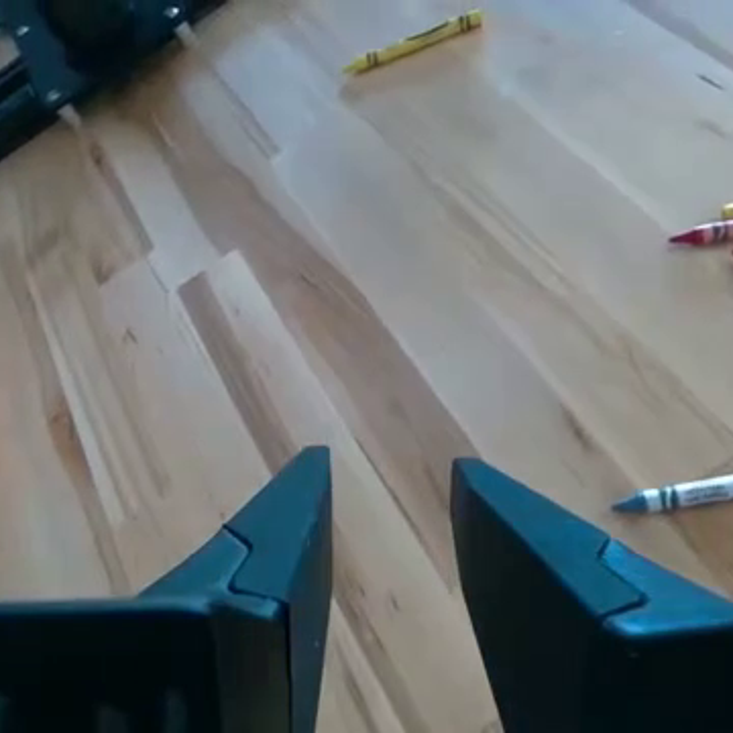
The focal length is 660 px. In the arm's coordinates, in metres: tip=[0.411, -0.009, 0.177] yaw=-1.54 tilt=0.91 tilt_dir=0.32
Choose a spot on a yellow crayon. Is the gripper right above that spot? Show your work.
Yellow crayon: pixel (448, 29)
Going straight down, the gripper lands at: (531, 622)
Offset right in the picture ≈ -0.003 m
Offset up in the picture ≈ 0.346 m
Picture right, in the arm's axes = (cos(yaw), sin(yaw)) = (cos(-1.54), sin(-1.54)) = (0.031, -1.000)
Picture up, in the arm's axes = (-sin(yaw), cos(yaw)) = (1.000, 0.031)
Move = offset right · picture right + offset up · picture up = -0.003 · (0.031, -1.000) + 0.346 · (1.000, 0.031) = (0.346, 0.014) m
Goal = tip + move = (0.411, -0.009) + (0.346, 0.014) = (0.757, 0.005) m
Length of the move = √(0.346² + 0.014²) = 0.346 m
Lined up (within 0.02 m)? 0.346 ≥ 0.02, so no
